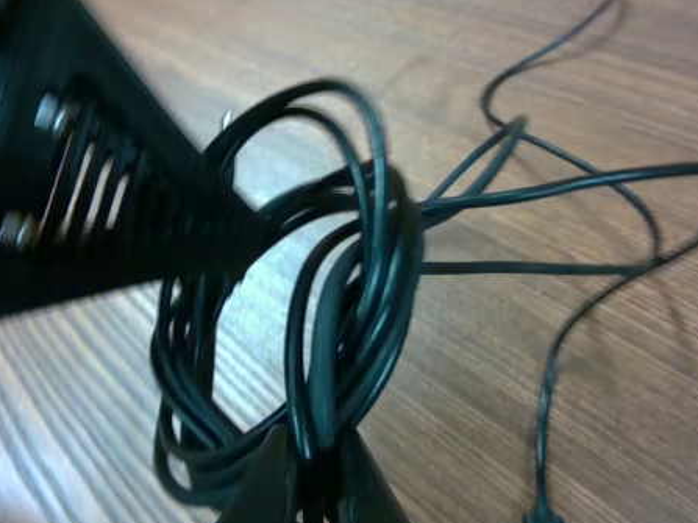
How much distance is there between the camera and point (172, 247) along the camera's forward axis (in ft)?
0.375

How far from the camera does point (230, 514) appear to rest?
0.060 metres

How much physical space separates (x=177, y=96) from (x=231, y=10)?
9.8cm

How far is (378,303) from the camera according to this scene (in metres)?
0.110

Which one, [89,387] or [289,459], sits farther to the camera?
[89,387]

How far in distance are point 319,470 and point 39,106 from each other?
77mm

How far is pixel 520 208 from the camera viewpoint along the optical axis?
269 millimetres

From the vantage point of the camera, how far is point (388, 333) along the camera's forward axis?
10.8cm

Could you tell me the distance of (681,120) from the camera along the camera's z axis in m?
0.284

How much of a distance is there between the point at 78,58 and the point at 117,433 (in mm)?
202

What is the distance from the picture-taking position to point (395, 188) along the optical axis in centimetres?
12.2

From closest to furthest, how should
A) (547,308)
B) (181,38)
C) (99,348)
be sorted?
(547,308) < (99,348) < (181,38)

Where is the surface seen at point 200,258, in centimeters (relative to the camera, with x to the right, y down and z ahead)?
(-3.7, -0.1, 12.3)

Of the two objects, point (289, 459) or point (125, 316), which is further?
point (125, 316)

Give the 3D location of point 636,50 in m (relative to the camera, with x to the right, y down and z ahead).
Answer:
(0.173, -0.127, 0.315)

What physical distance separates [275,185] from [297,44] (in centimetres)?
13.0

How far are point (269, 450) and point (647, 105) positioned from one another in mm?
302

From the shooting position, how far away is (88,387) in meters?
0.249

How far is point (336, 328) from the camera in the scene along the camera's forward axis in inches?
4.10

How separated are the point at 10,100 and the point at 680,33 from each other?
36.7cm

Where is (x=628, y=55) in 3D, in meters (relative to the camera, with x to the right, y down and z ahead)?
(0.167, -0.124, 0.314)

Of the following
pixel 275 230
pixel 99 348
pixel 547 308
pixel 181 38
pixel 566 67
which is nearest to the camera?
pixel 275 230

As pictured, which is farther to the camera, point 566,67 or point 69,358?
point 566,67
